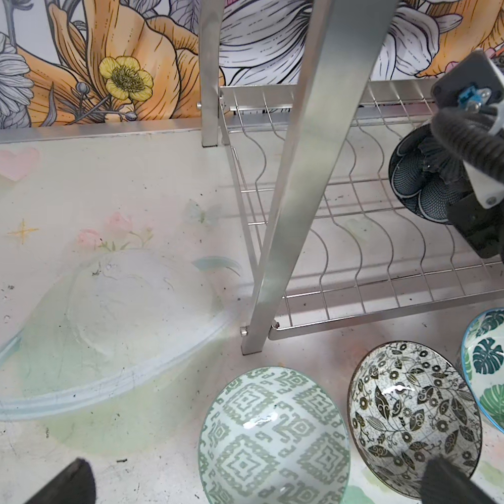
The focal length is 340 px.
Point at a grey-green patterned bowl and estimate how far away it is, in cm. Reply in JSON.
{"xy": [274, 451], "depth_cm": 30.9}
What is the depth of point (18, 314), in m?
0.34
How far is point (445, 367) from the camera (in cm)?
31.0
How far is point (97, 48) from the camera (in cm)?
38.8
